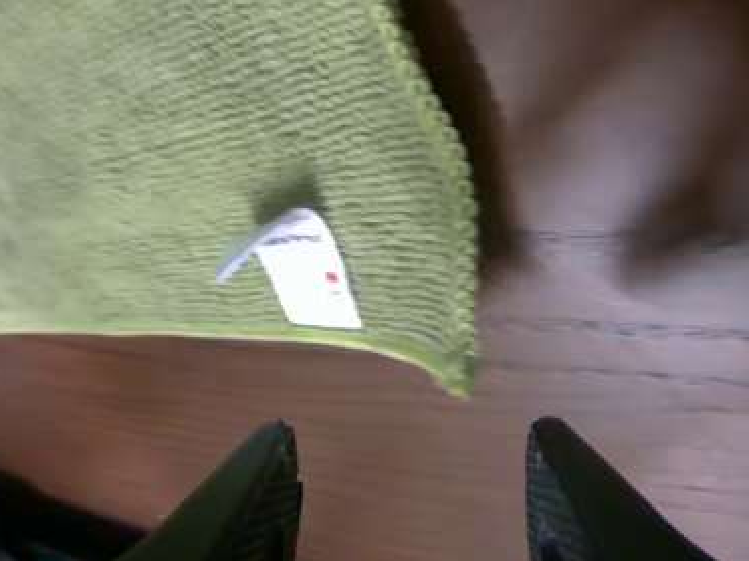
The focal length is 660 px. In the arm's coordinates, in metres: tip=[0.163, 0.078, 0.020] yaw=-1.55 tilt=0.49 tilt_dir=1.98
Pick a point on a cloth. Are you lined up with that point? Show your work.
Cloth: pixel (93, 69)
Spot straight below the gripper: (491, 317)
Gap right in the image ≈ -0.091 m
Gap up in the image ≈ 0.032 m
Image right, in the arm's axes = (cos(yaw), sin(yaw)) = (cos(-1.55), sin(-1.55)) = (0.021, -1.000)
Image up, in the arm's axes = (-sin(yaw), cos(yaw)) = (1.000, 0.021)
Move = gap right × image right + gap up × image up = -0.091 × (0.021, -1.000) + 0.032 × (1.000, 0.021) = (0.030, 0.092) m
Target = tip + move = (0.163, 0.078) + (0.030, 0.092) = (0.193, 0.170) m
Length of the move = √(0.030² + 0.092²) = 0.097 m
Lined up (within 0.02 m)? 0.097 ≥ 0.02, so no
